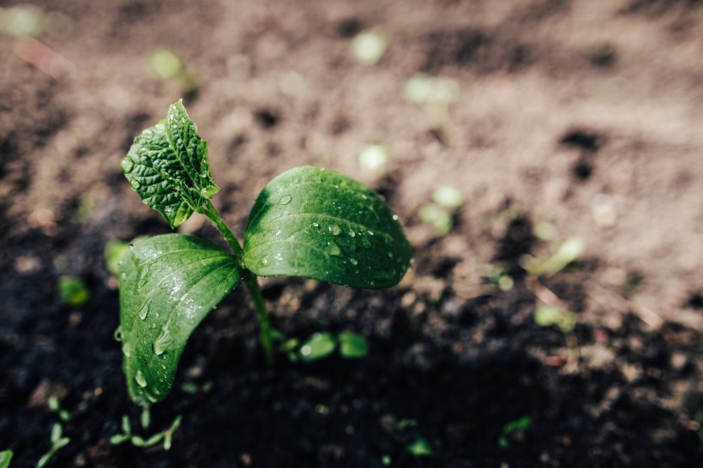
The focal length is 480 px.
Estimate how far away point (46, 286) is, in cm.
18.9
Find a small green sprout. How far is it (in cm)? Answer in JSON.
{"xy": [208, 271], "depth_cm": 12.0}
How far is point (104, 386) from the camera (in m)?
0.166
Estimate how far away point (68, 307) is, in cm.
18.4
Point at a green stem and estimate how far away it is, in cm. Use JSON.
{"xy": [246, 280], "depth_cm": 13.3}
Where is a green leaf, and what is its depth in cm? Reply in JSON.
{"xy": [325, 231], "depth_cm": 11.7}
